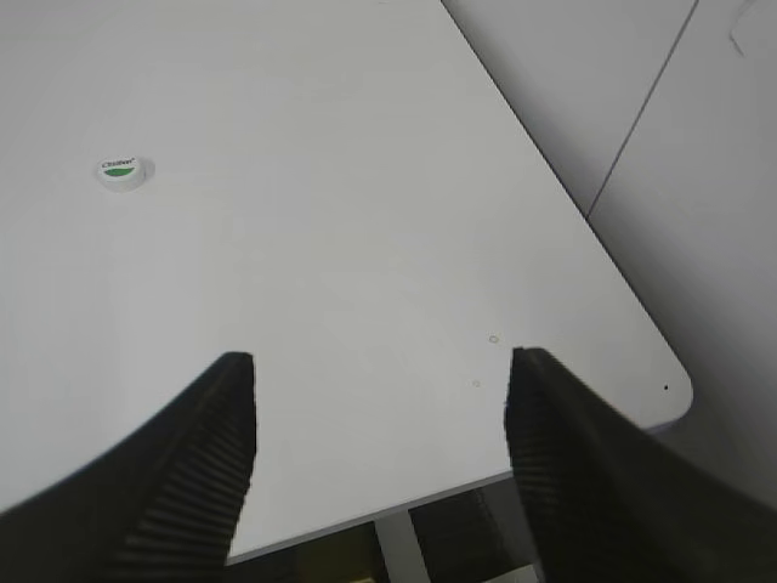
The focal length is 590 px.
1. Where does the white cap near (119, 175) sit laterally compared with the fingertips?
Left by 19.4 centimeters.
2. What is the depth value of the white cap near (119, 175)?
Roughly 45.2 centimeters.
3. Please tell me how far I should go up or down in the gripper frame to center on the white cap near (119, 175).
Down by 5.0 centimeters.
